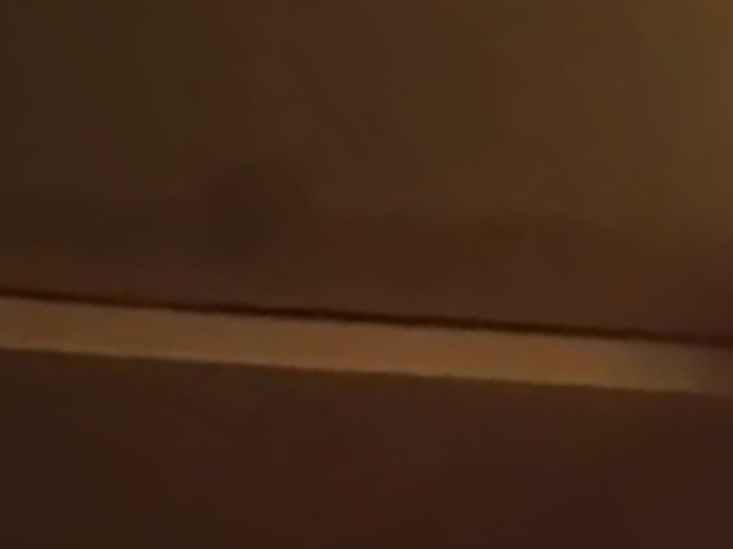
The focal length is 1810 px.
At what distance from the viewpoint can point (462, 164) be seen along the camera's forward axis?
0.98m

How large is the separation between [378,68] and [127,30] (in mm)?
136

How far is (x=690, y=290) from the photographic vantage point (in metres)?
0.95

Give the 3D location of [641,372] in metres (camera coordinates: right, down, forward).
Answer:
(0.148, 0.053, 0.971)

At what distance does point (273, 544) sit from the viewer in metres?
1.15

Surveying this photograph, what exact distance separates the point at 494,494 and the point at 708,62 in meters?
0.30

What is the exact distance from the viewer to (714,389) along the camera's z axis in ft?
3.13

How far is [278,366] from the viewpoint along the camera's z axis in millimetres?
1037

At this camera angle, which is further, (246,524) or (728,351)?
(246,524)

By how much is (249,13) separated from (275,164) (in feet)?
0.31

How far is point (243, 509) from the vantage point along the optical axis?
1143 mm

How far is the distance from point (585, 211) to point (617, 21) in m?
0.12

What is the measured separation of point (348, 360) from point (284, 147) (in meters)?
0.13

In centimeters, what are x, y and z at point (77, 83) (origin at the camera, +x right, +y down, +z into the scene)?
(-15.7, -10.4, 99.1)

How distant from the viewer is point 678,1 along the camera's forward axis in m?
0.88

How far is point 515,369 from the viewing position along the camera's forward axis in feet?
3.28

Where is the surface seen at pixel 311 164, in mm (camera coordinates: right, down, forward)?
(-31, -61, 1006)

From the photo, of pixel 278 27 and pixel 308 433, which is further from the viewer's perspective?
pixel 308 433

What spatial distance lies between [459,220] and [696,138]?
15.1cm

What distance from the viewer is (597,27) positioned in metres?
0.90
